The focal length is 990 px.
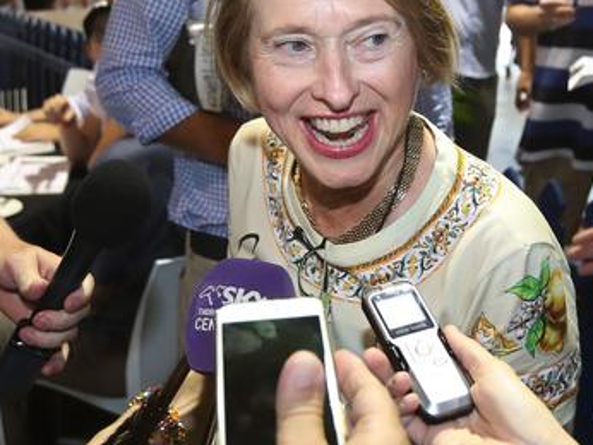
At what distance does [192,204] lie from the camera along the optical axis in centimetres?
251

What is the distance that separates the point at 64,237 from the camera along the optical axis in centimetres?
382

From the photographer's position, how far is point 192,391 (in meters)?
1.76

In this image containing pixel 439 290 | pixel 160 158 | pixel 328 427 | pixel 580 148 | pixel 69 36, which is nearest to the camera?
pixel 328 427

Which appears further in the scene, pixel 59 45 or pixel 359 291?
pixel 59 45

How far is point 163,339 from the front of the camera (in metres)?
3.25

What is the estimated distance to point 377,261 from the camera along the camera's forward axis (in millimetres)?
1576

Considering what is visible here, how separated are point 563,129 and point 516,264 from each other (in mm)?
2899

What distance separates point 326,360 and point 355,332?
55cm

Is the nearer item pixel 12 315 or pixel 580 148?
pixel 12 315

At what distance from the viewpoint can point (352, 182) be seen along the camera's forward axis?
1.58 m

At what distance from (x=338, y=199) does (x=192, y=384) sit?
1.38ft

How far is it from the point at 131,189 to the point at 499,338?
1.97ft

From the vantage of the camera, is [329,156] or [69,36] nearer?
[329,156]

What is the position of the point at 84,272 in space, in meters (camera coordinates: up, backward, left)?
(-0.07, -1.44, 0.31)

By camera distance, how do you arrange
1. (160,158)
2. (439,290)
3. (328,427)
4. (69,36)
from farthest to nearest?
(69,36), (160,158), (439,290), (328,427)

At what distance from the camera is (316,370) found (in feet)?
3.24

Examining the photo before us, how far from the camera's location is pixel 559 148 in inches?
167

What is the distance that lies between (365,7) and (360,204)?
1.08 feet

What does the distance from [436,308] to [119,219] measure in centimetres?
49

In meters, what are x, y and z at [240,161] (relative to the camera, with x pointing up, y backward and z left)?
(0.12, -1.92, 0.11)

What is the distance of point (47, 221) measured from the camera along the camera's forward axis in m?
3.84

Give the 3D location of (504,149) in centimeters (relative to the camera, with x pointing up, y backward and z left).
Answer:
(55, -761, -157)
